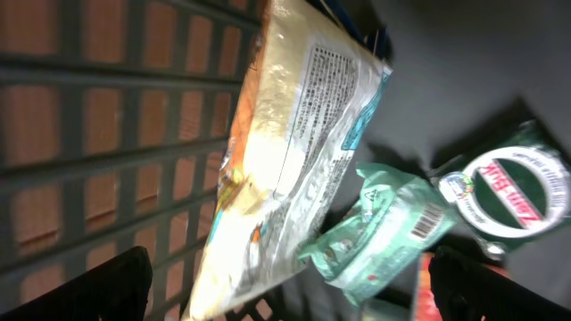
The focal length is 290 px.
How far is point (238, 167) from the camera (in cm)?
16.5
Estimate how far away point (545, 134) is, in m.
0.172
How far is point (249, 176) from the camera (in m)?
0.163
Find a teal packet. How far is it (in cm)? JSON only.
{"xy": [401, 217], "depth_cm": 19.3}
